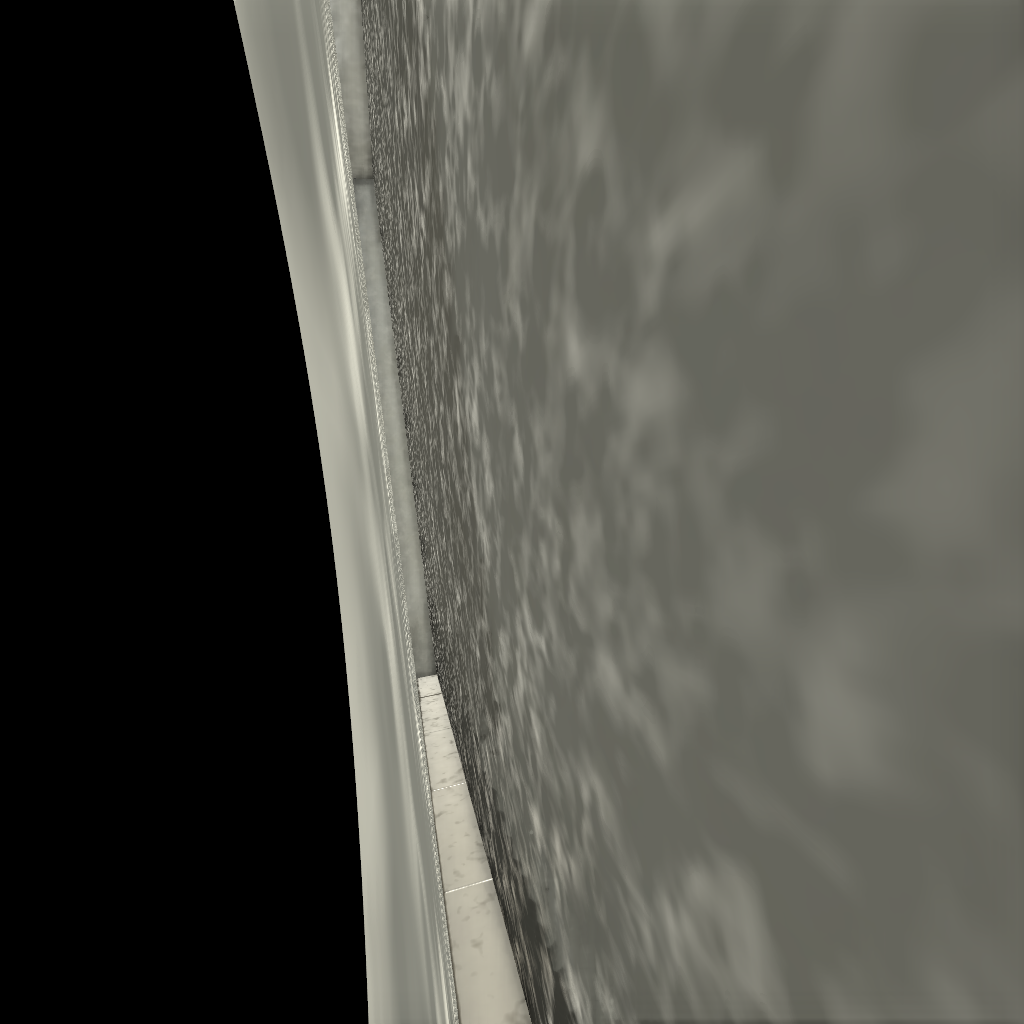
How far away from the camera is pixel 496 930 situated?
87.7cm

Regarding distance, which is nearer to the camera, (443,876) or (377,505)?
(377,505)

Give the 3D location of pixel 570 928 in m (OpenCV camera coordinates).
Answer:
(0.049, 0.345, 0.413)

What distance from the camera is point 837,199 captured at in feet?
0.34

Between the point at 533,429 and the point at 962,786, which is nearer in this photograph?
the point at 962,786

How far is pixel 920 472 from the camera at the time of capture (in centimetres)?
9.5

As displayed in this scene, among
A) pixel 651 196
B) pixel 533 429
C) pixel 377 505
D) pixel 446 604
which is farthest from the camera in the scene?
pixel 446 604

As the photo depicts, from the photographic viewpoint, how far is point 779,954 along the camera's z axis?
15.4 cm

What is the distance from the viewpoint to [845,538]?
0.11 metres

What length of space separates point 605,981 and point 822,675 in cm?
34.7

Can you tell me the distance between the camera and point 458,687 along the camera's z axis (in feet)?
4.08

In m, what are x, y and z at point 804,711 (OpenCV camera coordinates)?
(0.077, 0.053, 0.131)

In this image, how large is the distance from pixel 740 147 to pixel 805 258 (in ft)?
0.13

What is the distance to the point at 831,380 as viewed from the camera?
0.11 m

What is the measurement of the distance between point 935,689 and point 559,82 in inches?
10.83

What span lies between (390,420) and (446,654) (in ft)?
4.43

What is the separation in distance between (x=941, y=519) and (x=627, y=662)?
16.2 centimetres

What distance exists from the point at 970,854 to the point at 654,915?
199mm

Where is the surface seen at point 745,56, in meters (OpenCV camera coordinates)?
(0.058, -0.113, 0.123)

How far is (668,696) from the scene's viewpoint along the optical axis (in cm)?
20.2

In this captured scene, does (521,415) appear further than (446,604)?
No

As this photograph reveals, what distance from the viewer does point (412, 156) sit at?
2.657 feet

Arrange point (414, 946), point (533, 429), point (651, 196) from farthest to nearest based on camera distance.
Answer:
point (533, 429) → point (651, 196) → point (414, 946)
